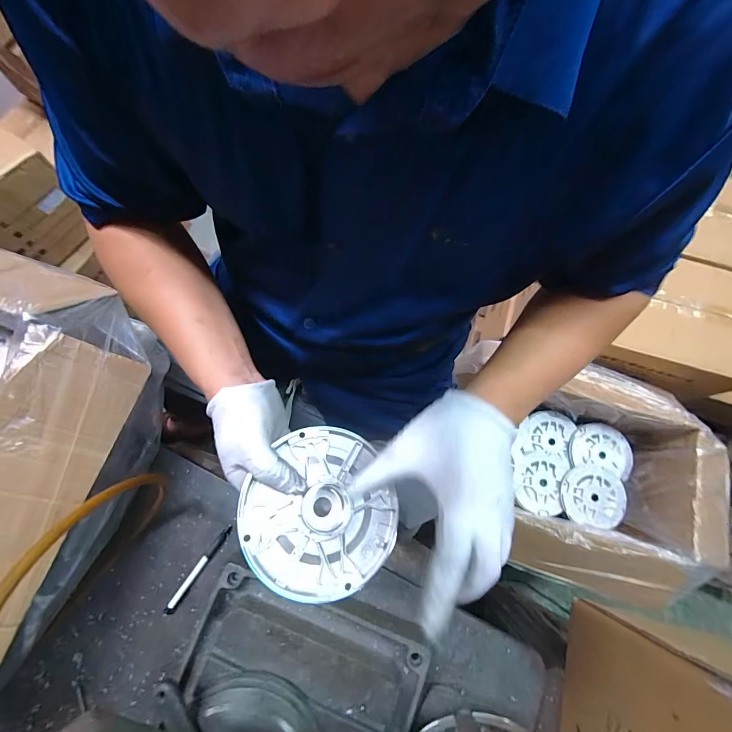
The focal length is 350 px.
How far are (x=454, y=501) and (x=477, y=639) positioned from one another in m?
0.413

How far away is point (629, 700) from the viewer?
401mm

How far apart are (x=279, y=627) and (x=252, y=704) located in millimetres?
73

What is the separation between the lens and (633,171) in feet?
0.639

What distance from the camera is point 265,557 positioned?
0.945 feet

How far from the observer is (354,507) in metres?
0.321

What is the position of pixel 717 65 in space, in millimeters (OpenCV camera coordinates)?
(160, -137, 161)

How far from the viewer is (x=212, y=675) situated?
437mm

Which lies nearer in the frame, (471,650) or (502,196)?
(502,196)

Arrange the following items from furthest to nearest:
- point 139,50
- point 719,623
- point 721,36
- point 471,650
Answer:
point 719,623, point 471,650, point 139,50, point 721,36

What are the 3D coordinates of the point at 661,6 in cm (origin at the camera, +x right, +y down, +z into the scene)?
(12.6, -15.3, 15.1)

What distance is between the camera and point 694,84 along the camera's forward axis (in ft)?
0.544

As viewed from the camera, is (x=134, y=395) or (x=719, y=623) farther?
(x=719, y=623)

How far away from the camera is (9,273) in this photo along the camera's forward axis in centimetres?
44.6

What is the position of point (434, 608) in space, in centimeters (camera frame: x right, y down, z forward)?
(4.3, 15.2, 22.2)

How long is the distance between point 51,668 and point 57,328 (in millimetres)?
481

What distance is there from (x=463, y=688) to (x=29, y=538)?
57.4 cm

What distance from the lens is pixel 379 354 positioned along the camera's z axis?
47.4 centimetres

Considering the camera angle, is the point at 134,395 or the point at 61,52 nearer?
the point at 61,52

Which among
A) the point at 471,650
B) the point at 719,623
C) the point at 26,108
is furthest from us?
the point at 719,623

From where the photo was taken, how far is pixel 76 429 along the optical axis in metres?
0.414

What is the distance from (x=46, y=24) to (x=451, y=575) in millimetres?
405

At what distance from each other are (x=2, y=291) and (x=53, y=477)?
21.9 centimetres
